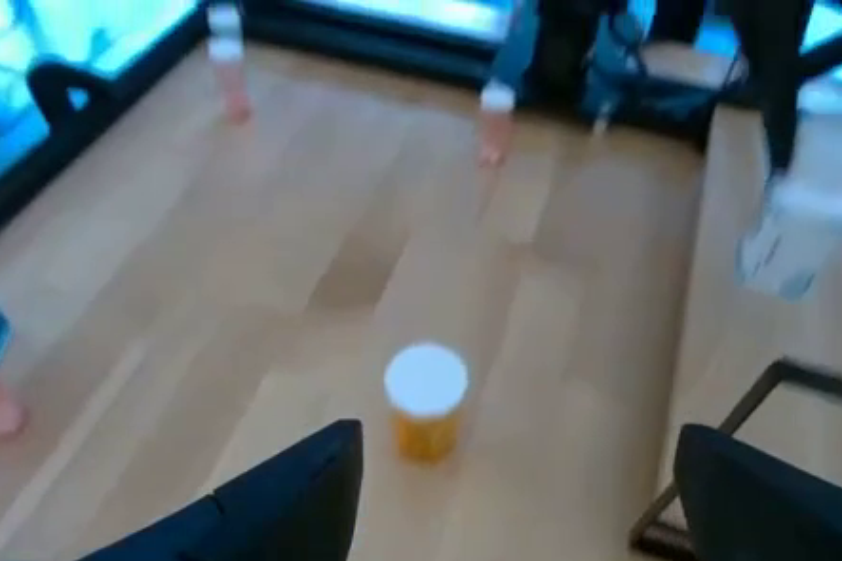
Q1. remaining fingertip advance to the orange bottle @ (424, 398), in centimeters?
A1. 20.0 cm forward.

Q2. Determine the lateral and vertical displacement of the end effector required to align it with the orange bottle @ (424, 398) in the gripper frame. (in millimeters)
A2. The gripper should go 32 mm left and 80 mm down.

